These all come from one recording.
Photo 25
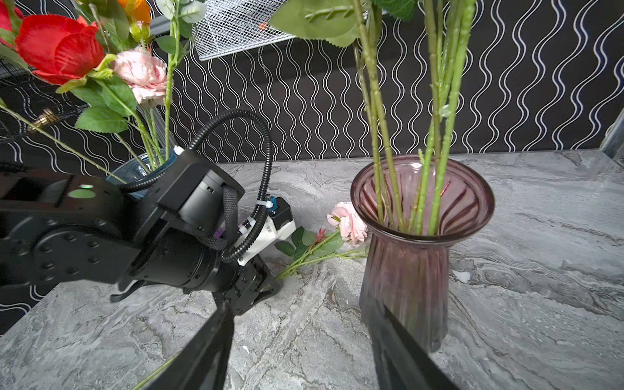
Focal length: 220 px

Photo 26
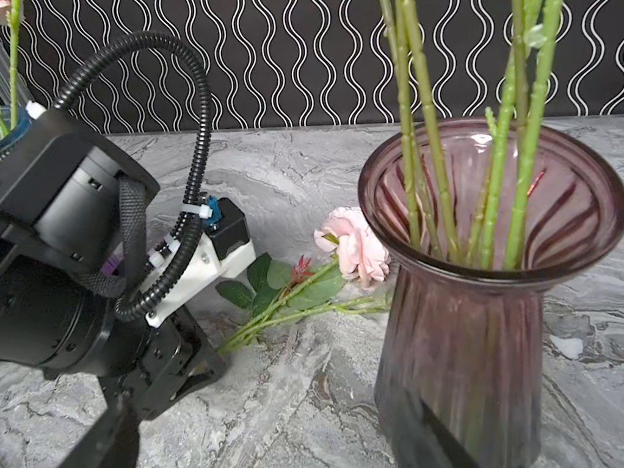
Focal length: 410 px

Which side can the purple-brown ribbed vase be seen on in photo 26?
Right

